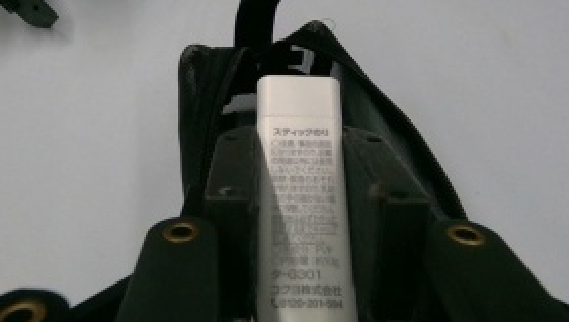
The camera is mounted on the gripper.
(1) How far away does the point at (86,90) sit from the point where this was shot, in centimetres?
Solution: approx. 23.2 cm
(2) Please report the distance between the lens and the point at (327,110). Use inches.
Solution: approx. 4.2 in
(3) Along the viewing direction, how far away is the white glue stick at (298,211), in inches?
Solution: approx. 3.7 in
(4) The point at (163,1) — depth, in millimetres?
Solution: approx. 265 mm
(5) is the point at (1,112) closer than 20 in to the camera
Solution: yep
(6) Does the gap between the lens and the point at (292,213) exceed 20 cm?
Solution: nope
